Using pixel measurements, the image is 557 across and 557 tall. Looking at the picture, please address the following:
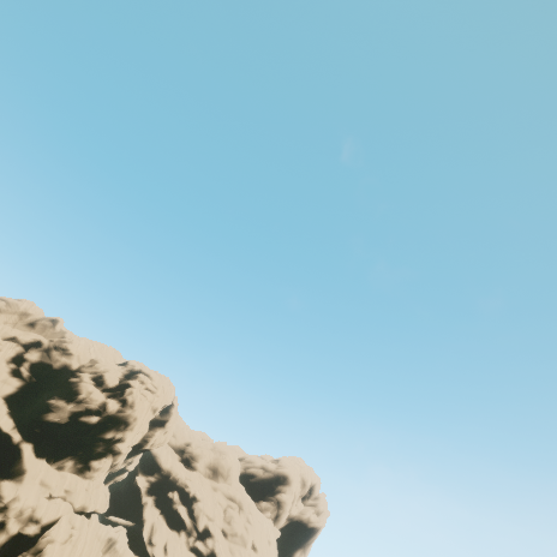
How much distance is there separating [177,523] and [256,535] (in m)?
14.0

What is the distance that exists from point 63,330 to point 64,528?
103 ft

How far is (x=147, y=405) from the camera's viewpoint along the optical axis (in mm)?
49258

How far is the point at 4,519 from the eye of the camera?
3156cm

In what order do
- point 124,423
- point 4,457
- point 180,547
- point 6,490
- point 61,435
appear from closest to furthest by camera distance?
point 6,490
point 4,457
point 61,435
point 124,423
point 180,547

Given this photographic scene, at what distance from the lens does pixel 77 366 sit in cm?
5034

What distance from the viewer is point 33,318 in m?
55.7

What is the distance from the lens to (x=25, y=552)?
30.6 m

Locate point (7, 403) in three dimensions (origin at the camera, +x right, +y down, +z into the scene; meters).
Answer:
(-32.12, 15.11, 40.93)

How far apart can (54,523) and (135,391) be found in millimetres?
17691

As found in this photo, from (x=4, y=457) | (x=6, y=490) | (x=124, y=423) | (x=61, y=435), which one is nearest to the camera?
(x=6, y=490)

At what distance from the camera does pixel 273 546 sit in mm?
63342

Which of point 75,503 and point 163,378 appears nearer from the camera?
point 75,503

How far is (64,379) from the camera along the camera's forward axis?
161 feet

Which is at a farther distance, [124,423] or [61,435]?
[124,423]

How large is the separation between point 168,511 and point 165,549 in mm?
7518

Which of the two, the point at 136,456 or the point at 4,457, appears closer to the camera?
the point at 4,457

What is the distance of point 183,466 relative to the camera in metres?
67.5

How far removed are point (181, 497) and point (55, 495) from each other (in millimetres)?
27303

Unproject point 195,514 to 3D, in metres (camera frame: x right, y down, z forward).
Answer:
(-13.24, 37.78, 55.96)

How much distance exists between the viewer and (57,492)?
1442 inches

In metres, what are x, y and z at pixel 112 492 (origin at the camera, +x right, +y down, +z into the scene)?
(-28.96, 37.71, 60.38)

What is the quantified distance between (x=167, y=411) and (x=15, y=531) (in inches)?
1052
